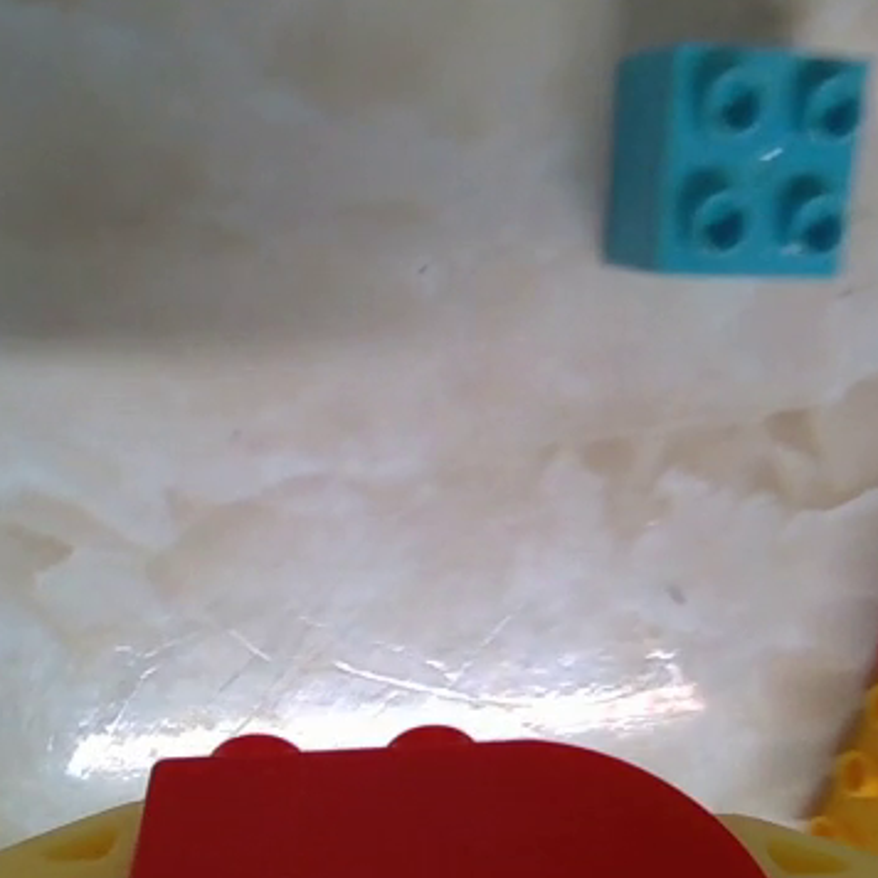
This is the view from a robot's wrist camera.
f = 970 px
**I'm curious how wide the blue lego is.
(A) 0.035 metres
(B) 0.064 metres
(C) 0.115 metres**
(A) 0.035 metres

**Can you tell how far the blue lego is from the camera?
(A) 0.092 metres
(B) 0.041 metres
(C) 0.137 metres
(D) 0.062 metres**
(C) 0.137 metres

